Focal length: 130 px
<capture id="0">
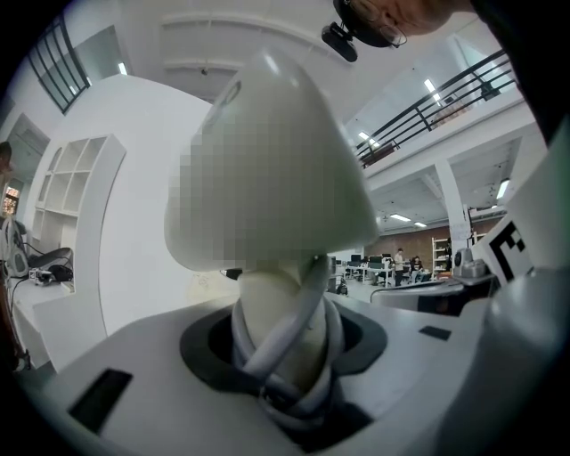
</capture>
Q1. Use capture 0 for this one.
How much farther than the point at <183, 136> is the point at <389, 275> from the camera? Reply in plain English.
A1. About 3.57 m further away.

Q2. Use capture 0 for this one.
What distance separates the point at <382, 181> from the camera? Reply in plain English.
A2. About 2.15 m.

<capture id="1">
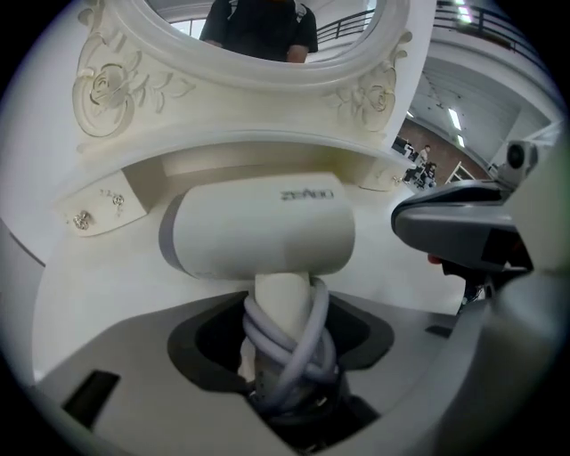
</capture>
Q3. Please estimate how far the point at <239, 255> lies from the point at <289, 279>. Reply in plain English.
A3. Estimated: 0.03 m.

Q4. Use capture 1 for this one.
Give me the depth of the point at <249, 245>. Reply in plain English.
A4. I'd estimate 0.06 m.

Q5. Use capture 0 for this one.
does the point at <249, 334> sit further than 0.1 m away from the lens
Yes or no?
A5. no

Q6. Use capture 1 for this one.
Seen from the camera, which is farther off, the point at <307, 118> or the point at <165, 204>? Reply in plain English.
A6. Probably the point at <307, 118>.

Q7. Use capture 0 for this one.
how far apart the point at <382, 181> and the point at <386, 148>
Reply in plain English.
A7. Estimated: 0.96 m.

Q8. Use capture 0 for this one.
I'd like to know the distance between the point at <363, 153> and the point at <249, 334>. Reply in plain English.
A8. Somewhere around 3.87 m.

